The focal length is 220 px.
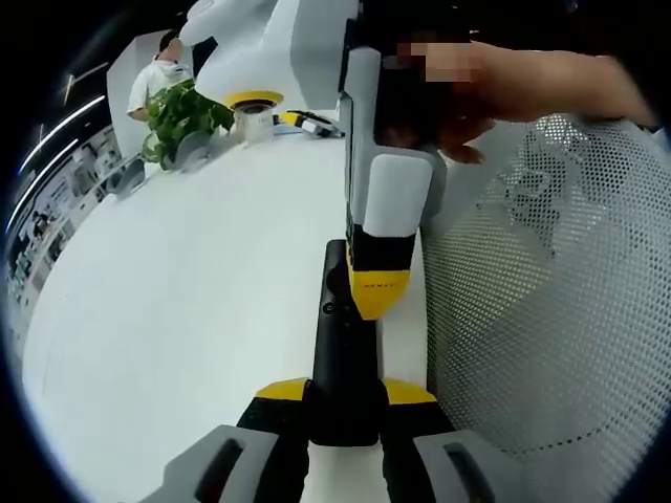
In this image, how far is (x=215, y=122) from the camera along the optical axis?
40.8cm

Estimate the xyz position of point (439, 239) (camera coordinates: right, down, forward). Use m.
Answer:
(0.086, -0.029, 0.195)

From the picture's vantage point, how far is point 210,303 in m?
0.157

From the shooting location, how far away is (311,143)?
0.416 meters

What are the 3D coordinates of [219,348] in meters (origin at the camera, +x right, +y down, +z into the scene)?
(-0.092, 0.056, 0.133)

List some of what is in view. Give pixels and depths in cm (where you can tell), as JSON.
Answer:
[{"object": "black remote", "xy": [344, 345], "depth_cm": 11.8}, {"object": "broad white table", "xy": [189, 293], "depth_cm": 16.3}, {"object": "yellow-rimmed white cup", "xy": [253, 113]}, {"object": "leafy green plant", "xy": [187, 113]}]

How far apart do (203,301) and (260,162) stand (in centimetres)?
29.7

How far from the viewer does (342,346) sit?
0.385 ft

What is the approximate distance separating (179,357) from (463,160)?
0.235 metres

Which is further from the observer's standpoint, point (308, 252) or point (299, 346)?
point (308, 252)

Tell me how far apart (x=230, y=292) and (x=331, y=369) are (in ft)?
0.363

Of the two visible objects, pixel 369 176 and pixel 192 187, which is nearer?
pixel 369 176

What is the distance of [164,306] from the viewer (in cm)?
15.2

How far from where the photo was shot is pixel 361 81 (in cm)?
4.8

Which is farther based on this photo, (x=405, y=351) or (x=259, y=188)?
(x=259, y=188)

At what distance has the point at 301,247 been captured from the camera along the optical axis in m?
0.198

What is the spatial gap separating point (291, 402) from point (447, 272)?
15.1 centimetres

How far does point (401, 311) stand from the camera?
15.5 centimetres
